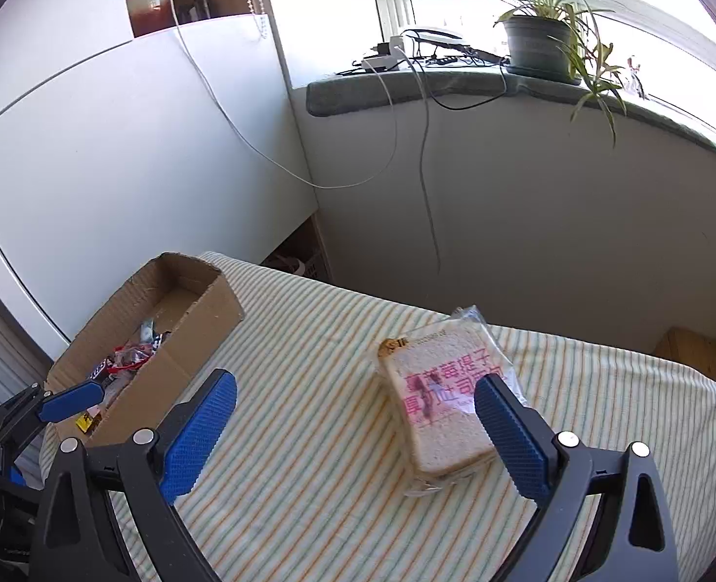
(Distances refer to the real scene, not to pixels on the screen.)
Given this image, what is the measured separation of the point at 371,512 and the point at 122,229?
1.552 feet

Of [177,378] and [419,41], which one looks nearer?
[177,378]

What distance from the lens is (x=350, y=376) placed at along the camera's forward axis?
25.2 centimetres

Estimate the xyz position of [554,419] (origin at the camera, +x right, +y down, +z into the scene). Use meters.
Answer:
(0.153, 0.100, 0.182)

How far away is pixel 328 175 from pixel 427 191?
0.237 metres

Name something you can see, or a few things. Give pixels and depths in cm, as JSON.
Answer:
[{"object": "cardboard box", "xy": [190, 346], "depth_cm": 25.8}, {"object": "bagged bread", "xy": [442, 397], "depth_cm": 18.5}]

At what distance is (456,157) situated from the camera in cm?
48.3

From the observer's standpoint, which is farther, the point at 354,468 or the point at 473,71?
the point at 473,71

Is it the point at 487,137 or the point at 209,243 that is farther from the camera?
the point at 209,243

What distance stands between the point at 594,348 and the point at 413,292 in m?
0.558

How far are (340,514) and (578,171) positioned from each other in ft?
1.848

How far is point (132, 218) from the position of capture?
35.5 centimetres

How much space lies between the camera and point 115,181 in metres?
0.310

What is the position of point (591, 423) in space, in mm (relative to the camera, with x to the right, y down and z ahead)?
(186, 105, 168)

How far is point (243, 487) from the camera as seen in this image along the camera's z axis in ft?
0.615

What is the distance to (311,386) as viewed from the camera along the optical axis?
250 mm

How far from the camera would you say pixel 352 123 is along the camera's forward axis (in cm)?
53.9

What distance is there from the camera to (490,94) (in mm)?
376
